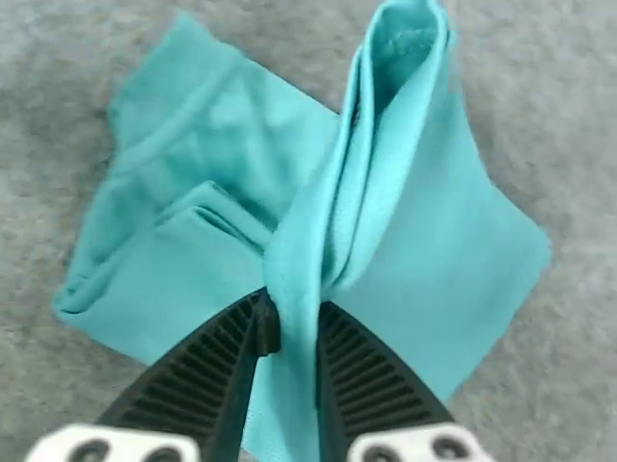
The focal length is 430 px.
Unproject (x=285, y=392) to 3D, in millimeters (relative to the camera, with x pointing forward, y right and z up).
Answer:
(137, -10, -51)

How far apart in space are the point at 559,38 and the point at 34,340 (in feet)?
0.893

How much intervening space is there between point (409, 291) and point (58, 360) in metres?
0.156

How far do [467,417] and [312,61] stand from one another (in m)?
0.184

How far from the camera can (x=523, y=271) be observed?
19.0 centimetres

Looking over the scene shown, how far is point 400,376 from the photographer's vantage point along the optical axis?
0.307ft

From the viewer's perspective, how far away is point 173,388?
0.088m

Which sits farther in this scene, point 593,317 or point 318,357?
point 593,317

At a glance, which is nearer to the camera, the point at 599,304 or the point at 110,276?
the point at 110,276

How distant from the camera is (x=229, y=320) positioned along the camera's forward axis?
0.112 meters

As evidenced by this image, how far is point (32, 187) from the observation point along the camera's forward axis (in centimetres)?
18.4

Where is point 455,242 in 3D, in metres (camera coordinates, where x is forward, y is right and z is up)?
(0.171, 0.054, -0.004)

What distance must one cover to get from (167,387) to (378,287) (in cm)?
9.2

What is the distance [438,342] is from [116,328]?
0.134 m

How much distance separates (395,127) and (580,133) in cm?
13.2

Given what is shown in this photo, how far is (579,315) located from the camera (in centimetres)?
21.6

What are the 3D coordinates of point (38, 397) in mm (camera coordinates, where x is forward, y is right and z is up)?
(194, -125, -74)

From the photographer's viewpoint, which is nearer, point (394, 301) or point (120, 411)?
point (120, 411)

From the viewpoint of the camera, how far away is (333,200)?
0.122 meters

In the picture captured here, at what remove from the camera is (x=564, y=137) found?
0.205 m

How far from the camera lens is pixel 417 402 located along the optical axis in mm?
87

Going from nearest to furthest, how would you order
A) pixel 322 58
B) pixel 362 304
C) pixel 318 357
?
pixel 318 357 → pixel 362 304 → pixel 322 58

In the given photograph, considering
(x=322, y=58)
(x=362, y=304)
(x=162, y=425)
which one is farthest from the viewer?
(x=322, y=58)
